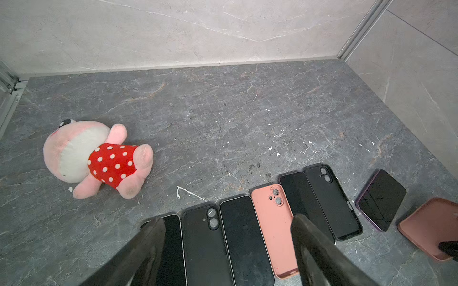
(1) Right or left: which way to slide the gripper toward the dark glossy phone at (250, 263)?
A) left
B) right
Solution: B
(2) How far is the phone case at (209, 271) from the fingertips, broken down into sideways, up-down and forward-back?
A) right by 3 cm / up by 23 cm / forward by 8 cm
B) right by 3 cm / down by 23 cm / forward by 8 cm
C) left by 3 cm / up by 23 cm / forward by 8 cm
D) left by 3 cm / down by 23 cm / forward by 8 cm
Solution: D
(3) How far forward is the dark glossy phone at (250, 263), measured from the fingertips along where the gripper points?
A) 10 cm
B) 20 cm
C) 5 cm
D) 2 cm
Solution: A
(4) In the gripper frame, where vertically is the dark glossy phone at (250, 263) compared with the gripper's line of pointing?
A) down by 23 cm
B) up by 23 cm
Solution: A
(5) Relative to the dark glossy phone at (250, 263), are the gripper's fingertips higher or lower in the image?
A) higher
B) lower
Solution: A
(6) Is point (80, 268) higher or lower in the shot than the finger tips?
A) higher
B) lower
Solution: B
